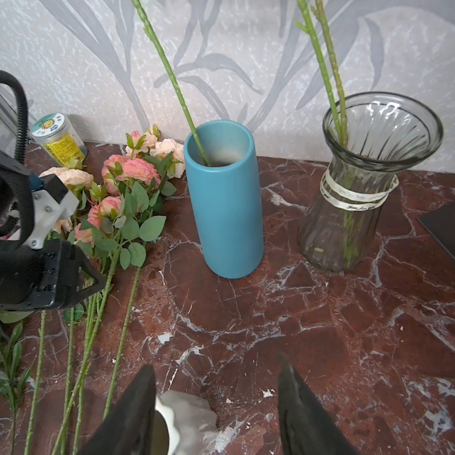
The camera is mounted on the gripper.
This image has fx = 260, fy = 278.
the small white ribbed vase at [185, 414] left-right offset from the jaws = 2 cm left
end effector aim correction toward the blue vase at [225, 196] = 1 cm right / 0 cm up
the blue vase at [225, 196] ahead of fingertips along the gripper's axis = 18 cm
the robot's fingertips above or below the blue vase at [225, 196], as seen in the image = below
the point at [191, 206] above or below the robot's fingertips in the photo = above
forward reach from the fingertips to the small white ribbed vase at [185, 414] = 5 cm
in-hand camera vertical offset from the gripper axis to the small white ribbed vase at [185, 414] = 12 cm down
